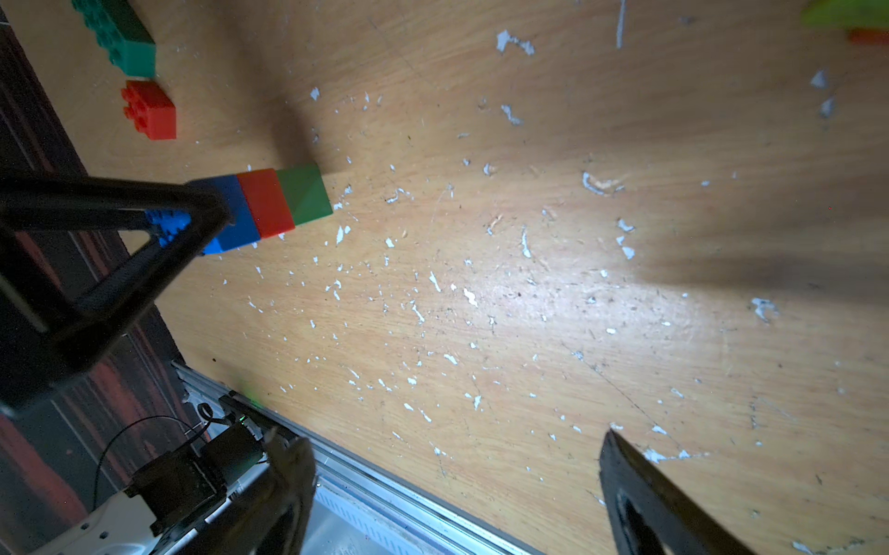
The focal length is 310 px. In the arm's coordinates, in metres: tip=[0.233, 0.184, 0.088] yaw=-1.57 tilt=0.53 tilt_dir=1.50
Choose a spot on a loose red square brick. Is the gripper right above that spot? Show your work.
Loose red square brick: pixel (149, 109)
Going straight down, the gripper lands at: (534, 319)
Gap right in the picture ≈ -0.329 m
Gap up in the picture ≈ 0.095 m
Picture right, in the arm's axes = (cos(yaw), sin(yaw)) = (cos(-1.57), sin(-1.57)) = (0.001, -1.000)
Picture up, in the arm's axes = (-sin(yaw), cos(yaw)) = (1.000, 0.001)
Move = gap right × picture right + gap up × picture up = -0.329 × (0.001, -1.000) + 0.095 × (1.000, 0.001) = (0.095, 0.329) m
Target = tip + move = (0.233, 0.184) + (0.095, 0.329) = (0.328, 0.513) m
Length of the move = √(0.095² + 0.329²) = 0.342 m
Lined up (within 0.02 m)? 0.342 ≥ 0.02, so no
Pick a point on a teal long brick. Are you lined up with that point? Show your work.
Teal long brick: pixel (122, 36)
Going straight down, the gripper lands at: (534, 319)
Gap right in the picture ≈ -0.330 m
Gap up in the picture ≈ 0.141 m
Picture right, in the arm's axes = (cos(yaw), sin(yaw)) = (cos(-1.57), sin(-1.57)) = (0.001, -1.000)
Picture up, in the arm's axes = (-sin(yaw), cos(yaw)) = (1.000, 0.001)
Move = gap right × picture right + gap up × picture up = -0.330 × (0.001, -1.000) + 0.141 × (1.000, 0.001) = (0.141, 0.330) m
Target = tip + move = (0.233, 0.184) + (0.141, 0.330) = (0.374, 0.514) m
Length of the move = √(0.141² + 0.330²) = 0.359 m
Lined up (within 0.02 m)? 0.359 ≥ 0.02, so no
